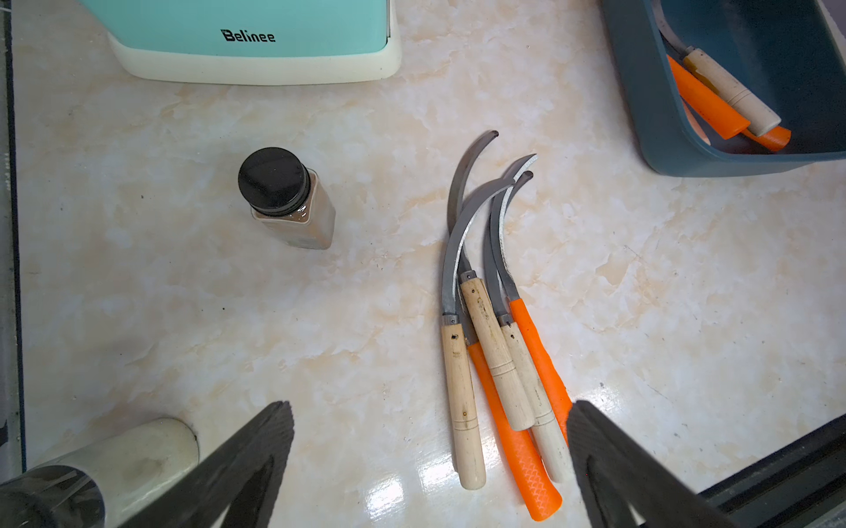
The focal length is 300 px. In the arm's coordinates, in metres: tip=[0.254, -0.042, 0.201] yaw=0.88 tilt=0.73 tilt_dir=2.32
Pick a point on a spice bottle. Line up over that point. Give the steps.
Spice bottle: pixel (285, 196)
Spot straight below the gripper: (405, 363)
Gap right in the picture ≈ -0.083 m
Gap up in the picture ≈ 0.107 m
Picture right, in the arm's axes = (cos(yaw), sin(yaw)) = (cos(0.88), sin(0.88)) = (0.637, 0.771)
Picture up, in the arm's axes = (-sin(yaw), cos(yaw)) = (-0.771, 0.637)
Move = gap right · picture right + gap up · picture up = -0.083 · (0.637, 0.771) + 0.107 · (-0.771, 0.637) = (-0.135, 0.004) m
New position = tip + move = (0.254, -0.042) + (-0.135, 0.004) = (0.119, -0.038) m
Distance to move = √((-0.135)² + 0.004²) = 0.135 m
Lined up before the move (within 0.02 m)? 0.135 ≥ 0.02, so no
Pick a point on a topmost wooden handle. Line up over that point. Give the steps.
Topmost wooden handle: pixel (496, 357)
Spot straight below the gripper: (405, 363)
Gap right in the picture ≈ 0.079 m
Gap up in the picture ≈ 0.006 m
Picture right, in the arm's axes = (cos(yaw), sin(yaw)) = (cos(0.88), sin(0.88)) = (0.637, 0.771)
Picture up, in the arm's axes = (-sin(yaw), cos(yaw)) = (-0.771, 0.637)
Move = gap right · picture right + gap up · picture up = 0.079 · (0.637, 0.771) + 0.006 · (-0.771, 0.637) = (0.046, 0.065) m
New position = tip + move = (0.254, -0.042) + (0.046, 0.065) = (0.300, 0.023) m
Distance to move = √(0.046² + 0.065²) = 0.080 m
Lined up before the move (within 0.02 m)? 0.080 ≥ 0.02, so no
